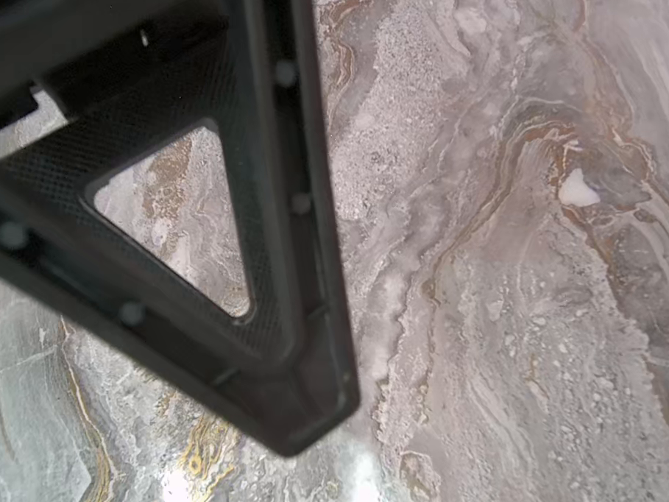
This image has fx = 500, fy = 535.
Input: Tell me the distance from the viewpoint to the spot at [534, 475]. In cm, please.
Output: 20.6 cm
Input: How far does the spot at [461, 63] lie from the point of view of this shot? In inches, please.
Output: 12.3 in
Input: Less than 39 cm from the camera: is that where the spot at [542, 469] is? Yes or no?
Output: Yes
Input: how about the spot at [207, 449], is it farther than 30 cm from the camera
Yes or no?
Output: No
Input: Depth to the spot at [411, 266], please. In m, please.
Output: 0.261 m
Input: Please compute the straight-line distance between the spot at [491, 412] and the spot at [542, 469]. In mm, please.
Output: 30 mm
